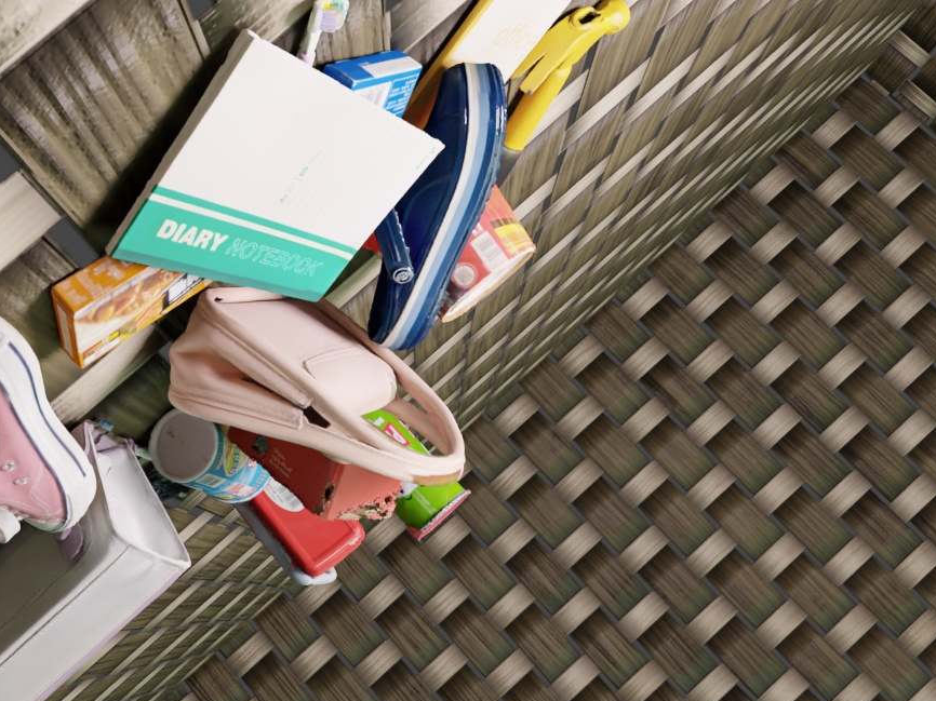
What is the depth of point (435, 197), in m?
0.734
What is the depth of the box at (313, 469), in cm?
86.6
